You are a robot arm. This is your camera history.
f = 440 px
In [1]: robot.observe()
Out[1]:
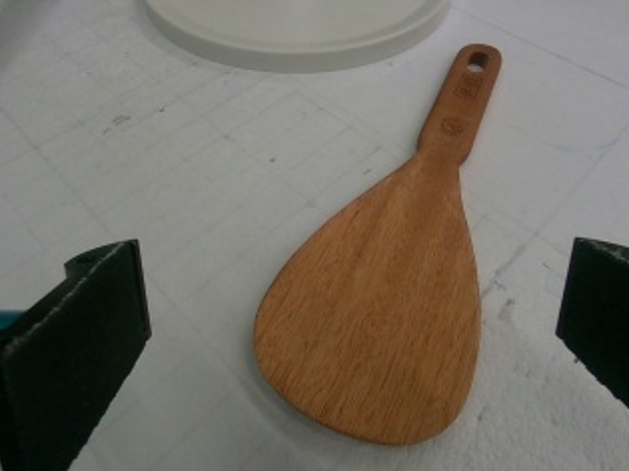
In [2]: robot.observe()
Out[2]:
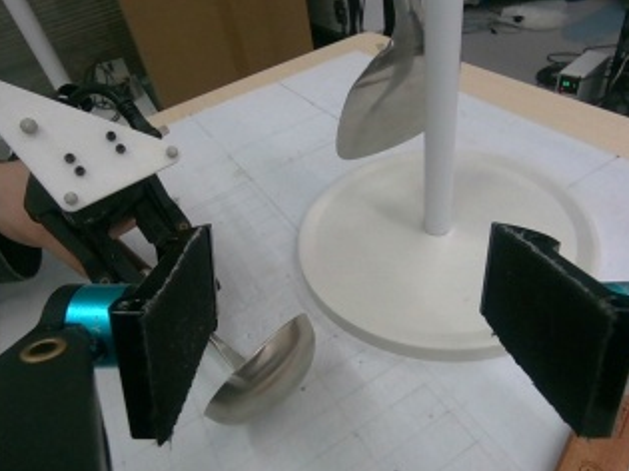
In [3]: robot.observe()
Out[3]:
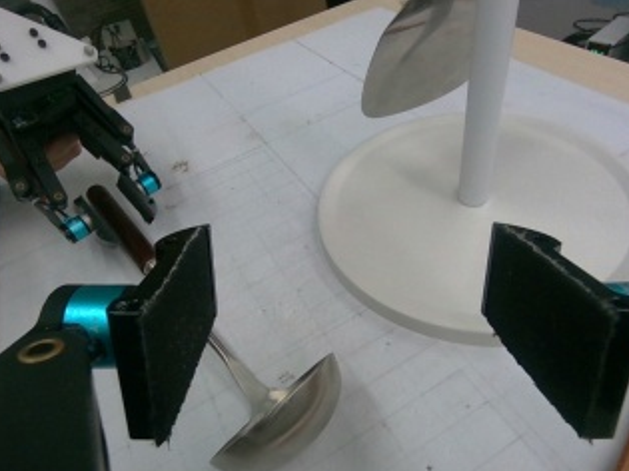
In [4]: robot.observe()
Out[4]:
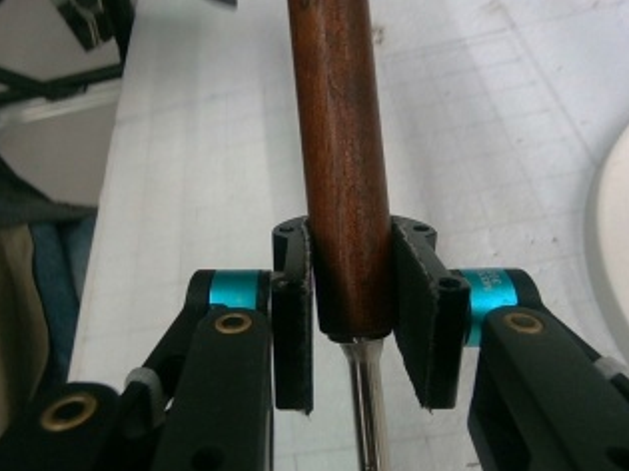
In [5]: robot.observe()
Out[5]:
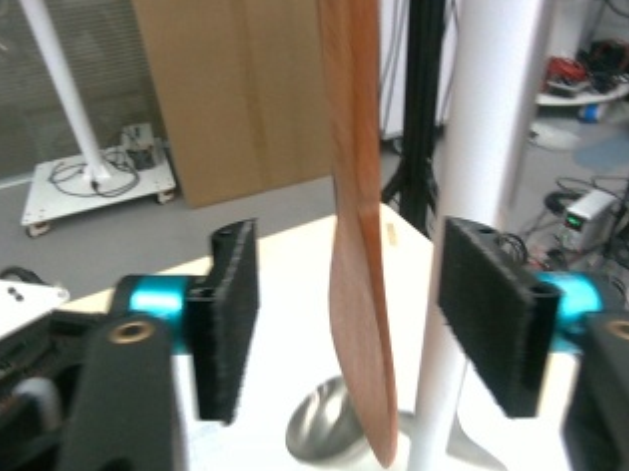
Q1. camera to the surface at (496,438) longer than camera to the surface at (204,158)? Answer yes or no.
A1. no

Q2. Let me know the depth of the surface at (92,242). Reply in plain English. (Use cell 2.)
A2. From where the picture was taken, the surface at (92,242) is about 25.0 centimeters away.

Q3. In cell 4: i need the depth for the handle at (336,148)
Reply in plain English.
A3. The handle at (336,148) has a depth from the camera of 9.4 centimeters.

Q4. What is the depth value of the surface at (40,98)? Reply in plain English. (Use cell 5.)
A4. The camera depth at the surface at (40,98) is 220.1 centimeters.

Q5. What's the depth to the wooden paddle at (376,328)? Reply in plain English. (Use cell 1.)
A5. The camera depth at the wooden paddle at (376,328) is 15.1 centimeters.

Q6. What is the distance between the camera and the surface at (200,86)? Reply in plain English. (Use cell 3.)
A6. The range from the camera to the surface at (200,86) is 50.8 centimeters.

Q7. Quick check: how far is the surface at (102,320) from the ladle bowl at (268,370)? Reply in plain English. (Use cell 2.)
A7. Measured in 3D, the distance from the surface at (102,320) to the ladle bowl at (268,370) is 14.8 centimeters.

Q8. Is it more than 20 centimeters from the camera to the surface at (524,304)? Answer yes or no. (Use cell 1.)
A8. no

